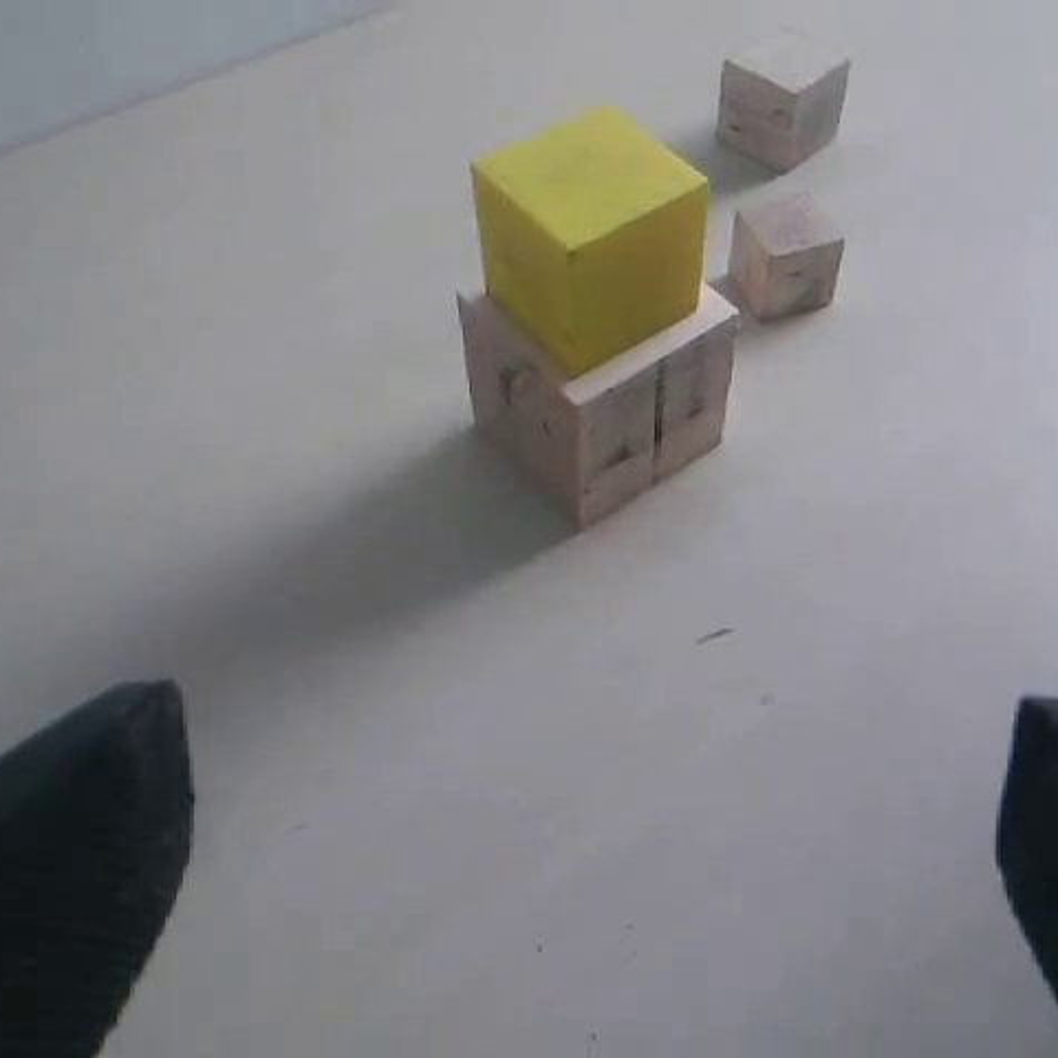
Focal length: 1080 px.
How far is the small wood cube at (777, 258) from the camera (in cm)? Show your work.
True span ≈ 5.6 cm
Edges: (731, 270), (842, 242)
Apparent span = sqrt((842 - 731)^2 + (270 - 242)^2) = 114 px
Depth = focal length * true span / apparent span = 1080 * 5.6 / 114 = 53.1 cm
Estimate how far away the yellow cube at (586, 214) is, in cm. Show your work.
True span ≈ 8.0 cm
Edges: (545, 132), (647, 335)
Apparent span = sqrt((647 - 545)^2 + (335 - 132)^2) = 227 px
Depth = focal length * true span / apparent span = 1080 * 8.0 / 227 = 38.1 cm
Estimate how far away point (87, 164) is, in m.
0.607
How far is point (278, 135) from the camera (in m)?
0.621
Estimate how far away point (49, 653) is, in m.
0.415
